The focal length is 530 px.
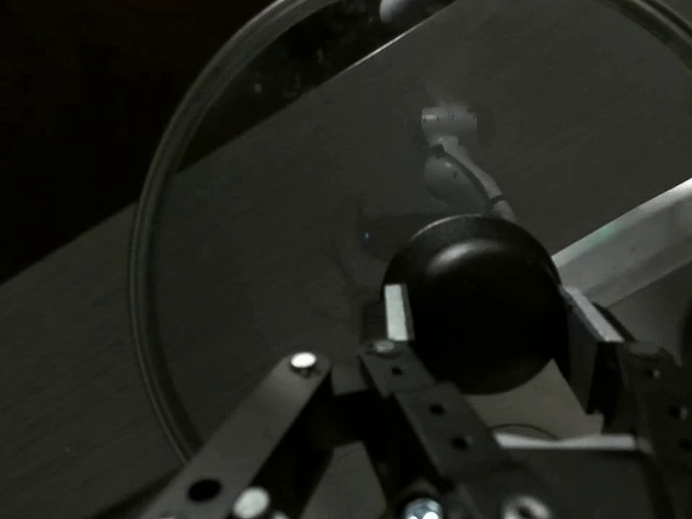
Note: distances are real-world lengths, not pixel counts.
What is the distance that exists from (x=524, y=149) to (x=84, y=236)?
7.70 inches

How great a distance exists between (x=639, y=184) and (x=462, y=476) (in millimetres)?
196

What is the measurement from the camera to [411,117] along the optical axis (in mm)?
226

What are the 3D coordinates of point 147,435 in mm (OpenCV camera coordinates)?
(-93, 83, 256)

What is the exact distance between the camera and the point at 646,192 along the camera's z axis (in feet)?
0.74

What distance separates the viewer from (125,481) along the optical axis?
0.26m

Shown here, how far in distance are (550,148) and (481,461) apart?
6.95 inches

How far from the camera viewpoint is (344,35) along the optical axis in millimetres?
213

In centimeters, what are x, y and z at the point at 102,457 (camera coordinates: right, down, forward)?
(-11.5, 9.4, 25.9)

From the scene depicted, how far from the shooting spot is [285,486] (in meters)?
0.10

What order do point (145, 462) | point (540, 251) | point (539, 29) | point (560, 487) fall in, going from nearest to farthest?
point (560, 487), point (540, 251), point (539, 29), point (145, 462)

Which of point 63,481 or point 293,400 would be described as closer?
point 293,400

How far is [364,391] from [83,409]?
19.1cm

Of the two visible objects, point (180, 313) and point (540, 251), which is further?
point (180, 313)

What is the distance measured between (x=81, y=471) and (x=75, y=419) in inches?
1.04

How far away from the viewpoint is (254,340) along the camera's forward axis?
24.3 centimetres

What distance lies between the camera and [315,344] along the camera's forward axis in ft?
0.79

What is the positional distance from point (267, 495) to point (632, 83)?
21.8 cm

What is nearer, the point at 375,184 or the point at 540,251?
the point at 540,251

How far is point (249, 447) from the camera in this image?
9.3 centimetres

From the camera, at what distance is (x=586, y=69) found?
0.22 meters

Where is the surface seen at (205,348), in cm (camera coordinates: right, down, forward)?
(-6.2, 3.9, 23.9)

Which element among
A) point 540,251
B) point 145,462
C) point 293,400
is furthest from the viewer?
point 145,462
